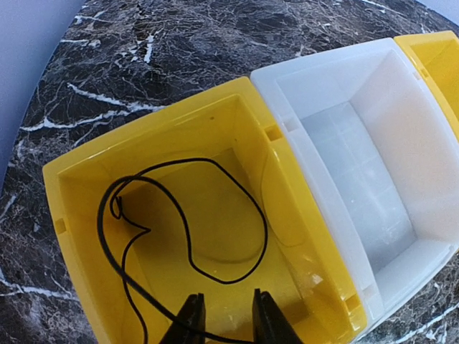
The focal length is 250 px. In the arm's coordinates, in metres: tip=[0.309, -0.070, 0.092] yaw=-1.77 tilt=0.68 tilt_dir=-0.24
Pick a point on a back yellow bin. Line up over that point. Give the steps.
Back yellow bin: pixel (225, 125)
Where the gripper would land: (225, 276)
Gap right in the picture ≈ 0.001 m
Gap up in the picture ≈ 0.092 m
Picture right, in the arm's axes = (cos(yaw), sin(yaw)) = (cos(-1.77), sin(-1.77)) = (-0.198, -0.980)
Picture up, in the arm's axes = (-sin(yaw), cos(yaw)) = (0.980, -0.198)
Move = gap right × picture right + gap up × picture up = 0.001 × (-0.198, -0.980) + 0.092 × (0.980, -0.198) = (0.090, -0.019) m
Goal = tip + move = (0.309, -0.070) + (0.090, -0.019) = (0.399, -0.089) m
Distance to move = √(0.090² + (-0.019)²) = 0.092 m
Lined up already (within 0.02 m)? 0.092 ≥ 0.02, so no
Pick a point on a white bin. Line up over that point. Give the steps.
White bin: pixel (366, 127)
Where the gripper would land: (225, 276)
Gap right in the picture ≈ 0.129 m
Gap up in the picture ≈ 0.117 m
Picture right, in the arm's axes = (cos(yaw), sin(yaw)) = (cos(-1.77), sin(-1.77)) = (-0.198, -0.980)
Picture up, in the arm's axes = (-sin(yaw), cos(yaw)) = (0.980, -0.198)
Move = gap right × picture right + gap up × picture up = 0.129 × (-0.198, -0.980) + 0.117 × (0.980, -0.198) = (0.089, -0.150) m
Goal = tip + move = (0.309, -0.070) + (0.089, -0.150) = (0.398, -0.220) m
Distance to move = √(0.089² + (-0.150)²) = 0.174 m
Lined up already (within 0.02 m)? 0.174 ≥ 0.02, so no
